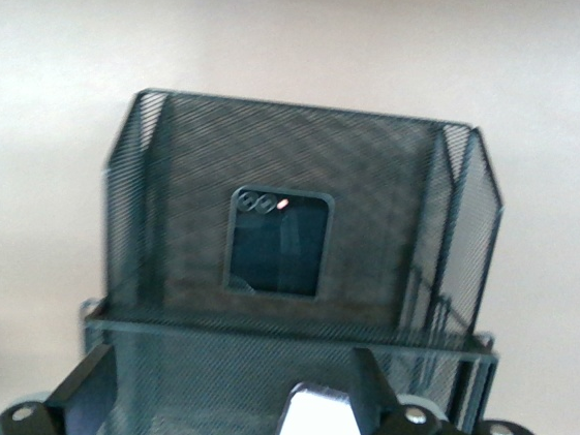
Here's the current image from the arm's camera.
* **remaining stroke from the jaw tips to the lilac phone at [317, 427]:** 8.4 centimeters.
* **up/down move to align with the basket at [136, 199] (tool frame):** 5.3 centimeters up.
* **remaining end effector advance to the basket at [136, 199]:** 13.7 centimeters.
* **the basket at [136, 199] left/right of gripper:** Left.
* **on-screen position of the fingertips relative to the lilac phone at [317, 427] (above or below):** Above.
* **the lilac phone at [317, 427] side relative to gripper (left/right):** Right.
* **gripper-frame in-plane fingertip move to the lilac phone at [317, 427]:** 4.7 centimeters right, then 9.1 centimeters down.
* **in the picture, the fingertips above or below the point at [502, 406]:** Above.
